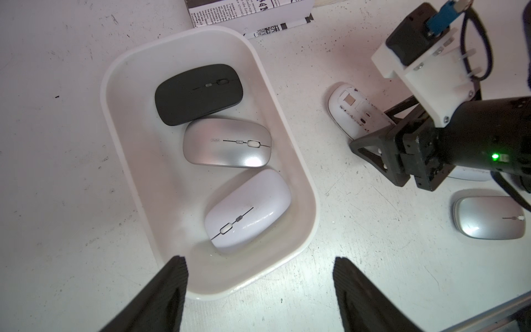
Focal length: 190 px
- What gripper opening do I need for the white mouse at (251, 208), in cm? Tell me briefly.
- 5.7 centimetres wide.
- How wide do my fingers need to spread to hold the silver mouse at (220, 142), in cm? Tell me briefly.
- Just about 5.6 centimetres.
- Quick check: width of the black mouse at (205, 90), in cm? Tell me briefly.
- Approximately 5.8 centimetres.
